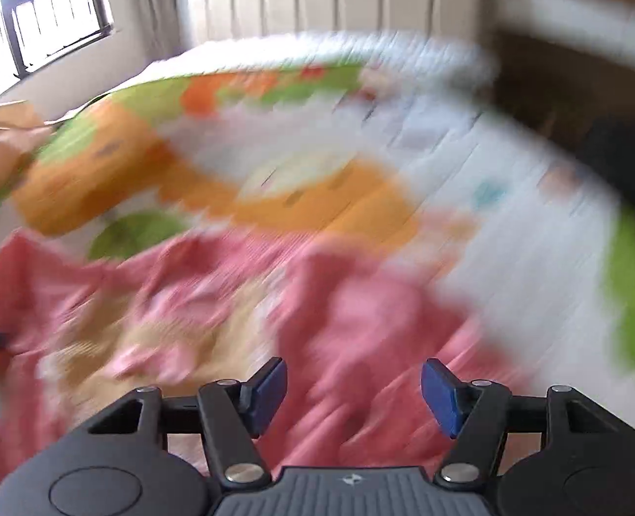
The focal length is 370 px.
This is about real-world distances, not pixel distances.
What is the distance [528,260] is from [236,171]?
0.373 meters

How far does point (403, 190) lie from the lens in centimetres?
41.6

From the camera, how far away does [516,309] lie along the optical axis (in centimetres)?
27.2

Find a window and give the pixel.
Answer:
(43, 11)

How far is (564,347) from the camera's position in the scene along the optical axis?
23.6cm

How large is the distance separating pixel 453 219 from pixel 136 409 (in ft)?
1.152

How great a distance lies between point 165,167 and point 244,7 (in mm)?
1293

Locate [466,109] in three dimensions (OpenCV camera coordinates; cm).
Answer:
(25.9, -27.0, 58.6)

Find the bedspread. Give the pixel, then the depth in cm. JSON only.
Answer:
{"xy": [495, 183], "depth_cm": 40.6}

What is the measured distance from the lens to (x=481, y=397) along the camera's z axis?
81 millimetres

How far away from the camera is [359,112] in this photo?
0.599 m

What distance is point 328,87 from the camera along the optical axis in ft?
2.164

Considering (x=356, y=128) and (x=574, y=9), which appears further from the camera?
(x=574, y=9)

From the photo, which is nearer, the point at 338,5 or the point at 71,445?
the point at 71,445

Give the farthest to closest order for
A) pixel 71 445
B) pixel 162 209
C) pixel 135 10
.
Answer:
pixel 135 10, pixel 162 209, pixel 71 445

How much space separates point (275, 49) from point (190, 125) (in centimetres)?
78.8

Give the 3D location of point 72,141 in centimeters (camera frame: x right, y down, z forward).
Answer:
(-39.0, -19.0, 47.3)

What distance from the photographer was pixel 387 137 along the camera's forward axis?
52.2cm

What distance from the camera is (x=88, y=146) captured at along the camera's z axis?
463 mm
